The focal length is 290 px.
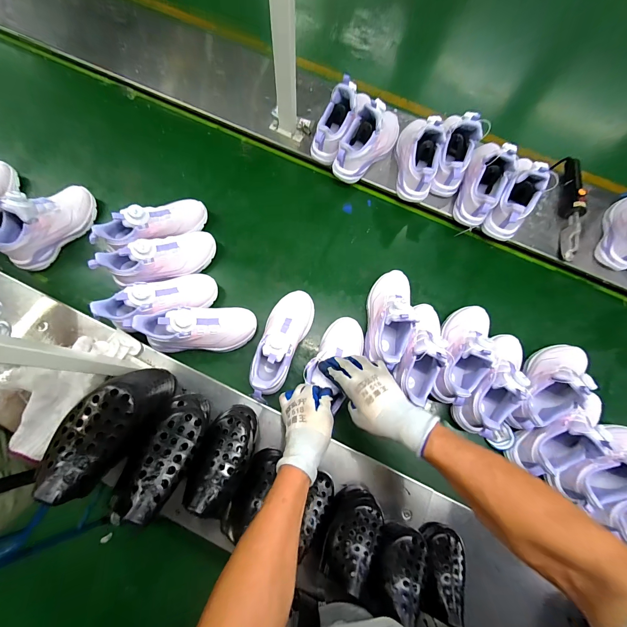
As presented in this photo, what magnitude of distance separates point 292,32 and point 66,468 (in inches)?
30.09

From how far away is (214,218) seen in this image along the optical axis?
70.4 centimetres

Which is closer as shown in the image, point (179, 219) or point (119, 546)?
point (179, 219)

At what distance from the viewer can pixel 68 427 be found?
37.2 centimetres

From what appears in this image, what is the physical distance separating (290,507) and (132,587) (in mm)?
1419

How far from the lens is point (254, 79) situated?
766 millimetres

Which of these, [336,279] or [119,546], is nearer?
[336,279]

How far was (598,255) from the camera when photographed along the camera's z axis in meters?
0.696

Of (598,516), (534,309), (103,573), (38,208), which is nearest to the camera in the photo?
(598,516)

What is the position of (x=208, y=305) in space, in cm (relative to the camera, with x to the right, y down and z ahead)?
(-22.6, -1.7, 62.5)

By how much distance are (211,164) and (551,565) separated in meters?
0.907

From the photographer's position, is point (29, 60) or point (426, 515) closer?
point (426, 515)

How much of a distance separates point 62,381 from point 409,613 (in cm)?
68.6

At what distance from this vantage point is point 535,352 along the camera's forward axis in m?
0.644

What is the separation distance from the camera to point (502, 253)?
0.704 m

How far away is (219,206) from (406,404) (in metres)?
0.608

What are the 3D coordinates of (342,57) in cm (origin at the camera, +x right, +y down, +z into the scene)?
(19.8, -178.0, 202.4)

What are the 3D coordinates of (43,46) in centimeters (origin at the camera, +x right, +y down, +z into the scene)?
(-74.0, -72.9, 79.7)

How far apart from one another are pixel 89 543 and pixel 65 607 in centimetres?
28.2

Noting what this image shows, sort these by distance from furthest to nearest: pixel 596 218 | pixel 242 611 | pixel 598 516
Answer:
pixel 596 218 > pixel 598 516 > pixel 242 611

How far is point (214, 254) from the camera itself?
66.2 centimetres

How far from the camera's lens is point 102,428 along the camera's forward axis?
1.207ft

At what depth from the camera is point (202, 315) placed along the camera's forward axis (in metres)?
0.556
